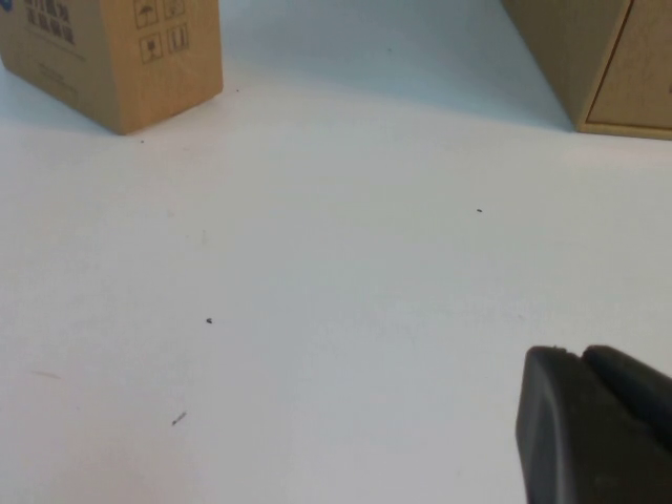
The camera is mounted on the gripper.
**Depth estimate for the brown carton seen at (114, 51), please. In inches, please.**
Roughly 14.4 inches.

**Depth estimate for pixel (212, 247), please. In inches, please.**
Roughly 12.9 inches.

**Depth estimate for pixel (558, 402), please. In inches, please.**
Roughly 3.7 inches.

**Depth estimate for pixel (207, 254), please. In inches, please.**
Roughly 12.7 inches.

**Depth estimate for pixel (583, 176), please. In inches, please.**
Roughly 15.5 inches.

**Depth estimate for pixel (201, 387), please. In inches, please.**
Roughly 10.3 inches.

